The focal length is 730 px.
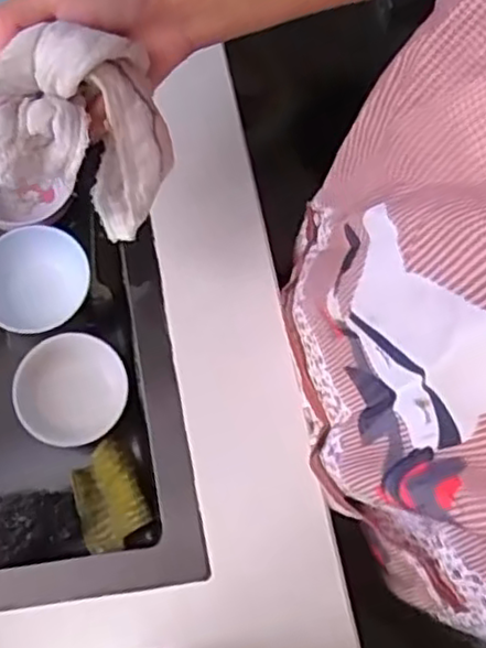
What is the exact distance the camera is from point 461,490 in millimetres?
278

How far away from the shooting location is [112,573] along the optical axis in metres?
0.472

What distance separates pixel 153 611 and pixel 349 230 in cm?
27.8

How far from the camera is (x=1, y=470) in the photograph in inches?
41.31

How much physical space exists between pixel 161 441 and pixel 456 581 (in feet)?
0.685

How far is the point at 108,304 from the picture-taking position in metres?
0.731

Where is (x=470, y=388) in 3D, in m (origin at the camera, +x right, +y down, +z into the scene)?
(0.080, 0.023, 0.279)

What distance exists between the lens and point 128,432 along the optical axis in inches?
29.26

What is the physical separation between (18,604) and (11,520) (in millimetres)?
176

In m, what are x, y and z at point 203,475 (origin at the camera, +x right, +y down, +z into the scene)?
(-0.031, 0.105, 0.510)

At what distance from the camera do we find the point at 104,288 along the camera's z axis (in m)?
0.761

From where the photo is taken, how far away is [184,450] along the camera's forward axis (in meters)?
0.517

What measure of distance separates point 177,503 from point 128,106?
262mm

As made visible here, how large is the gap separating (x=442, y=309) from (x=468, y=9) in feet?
0.318

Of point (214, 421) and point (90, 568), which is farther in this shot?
point (214, 421)

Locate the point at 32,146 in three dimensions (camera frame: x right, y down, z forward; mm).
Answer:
(-119, -100, 392)

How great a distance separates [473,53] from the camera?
23.6 centimetres

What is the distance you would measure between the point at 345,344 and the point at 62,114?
0.196m

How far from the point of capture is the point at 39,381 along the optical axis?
2.263 ft
